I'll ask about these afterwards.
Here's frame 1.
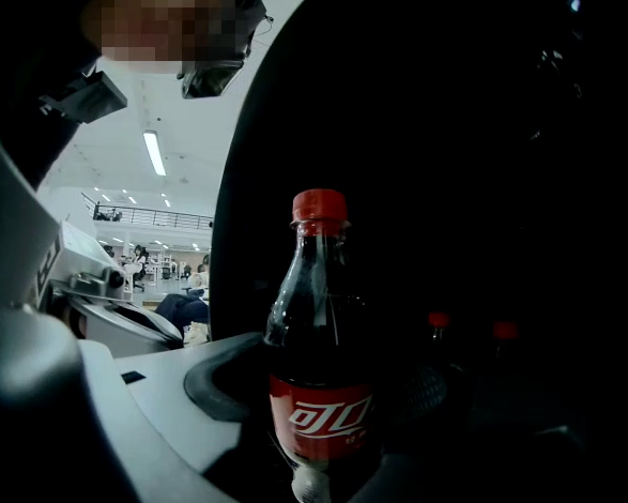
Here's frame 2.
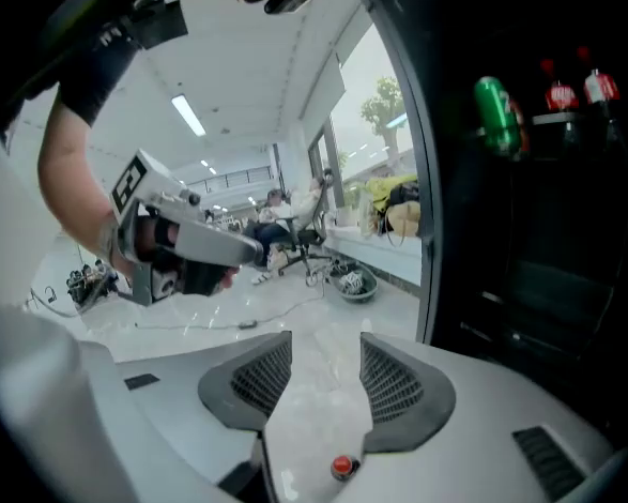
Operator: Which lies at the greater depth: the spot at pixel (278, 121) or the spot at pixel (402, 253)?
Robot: The spot at pixel (278, 121) is further.
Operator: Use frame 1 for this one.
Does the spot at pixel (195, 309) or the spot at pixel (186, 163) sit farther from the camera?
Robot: That would be the spot at pixel (186, 163).
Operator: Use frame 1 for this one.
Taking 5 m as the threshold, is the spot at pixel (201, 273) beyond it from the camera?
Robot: No
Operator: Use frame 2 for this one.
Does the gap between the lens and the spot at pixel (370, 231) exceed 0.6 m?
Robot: Yes
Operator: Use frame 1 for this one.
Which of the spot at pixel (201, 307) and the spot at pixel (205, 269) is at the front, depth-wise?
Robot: Going with the spot at pixel (201, 307).
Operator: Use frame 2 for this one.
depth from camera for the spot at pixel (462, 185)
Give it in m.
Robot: Its depth is about 0.15 m.
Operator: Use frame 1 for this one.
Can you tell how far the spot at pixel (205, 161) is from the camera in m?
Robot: Close to 2.44 m.
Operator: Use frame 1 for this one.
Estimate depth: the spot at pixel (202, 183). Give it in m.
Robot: It's roughly 3.09 m from the lens.
